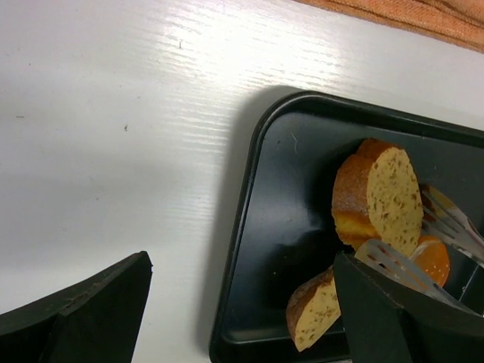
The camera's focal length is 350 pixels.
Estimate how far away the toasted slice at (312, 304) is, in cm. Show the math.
Physical size ≈ 4.2 cm
Endpoints: (301, 286), (327, 329)
Apparent size = √((327 - 301)² + (329 - 286)²) = 50 px
Depth = focal length · physical size / apparent size = 350 · 4.2 / 50 = 29.4 cm
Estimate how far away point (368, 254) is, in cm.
26.2
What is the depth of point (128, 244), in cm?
24.1
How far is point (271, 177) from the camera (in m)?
0.260
